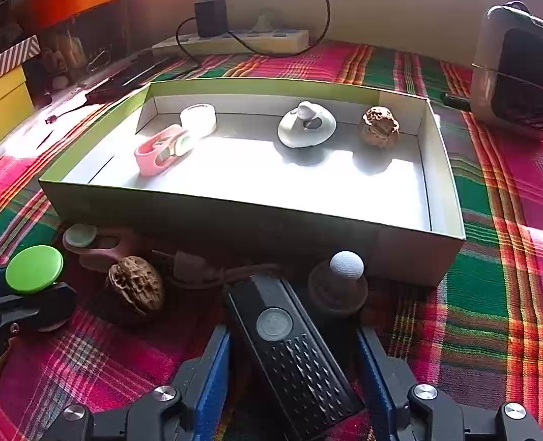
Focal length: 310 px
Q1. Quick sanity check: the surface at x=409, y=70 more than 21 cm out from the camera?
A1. Yes

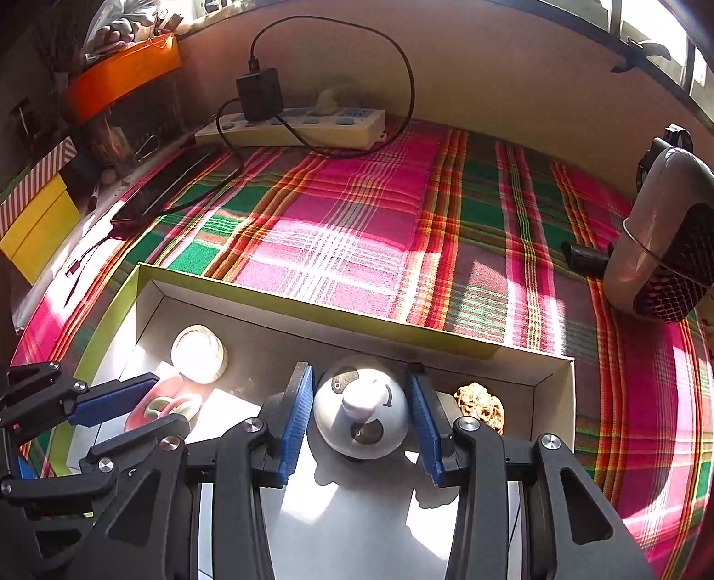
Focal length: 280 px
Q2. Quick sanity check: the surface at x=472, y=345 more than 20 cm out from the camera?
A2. No

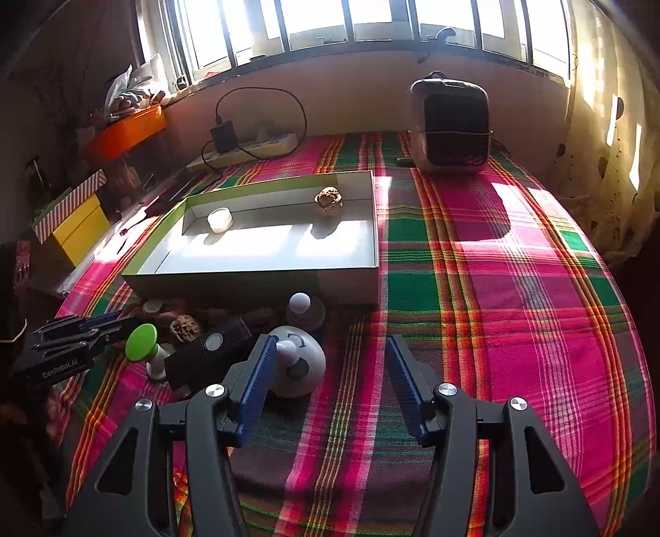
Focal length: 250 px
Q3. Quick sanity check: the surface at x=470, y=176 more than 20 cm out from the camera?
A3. Yes

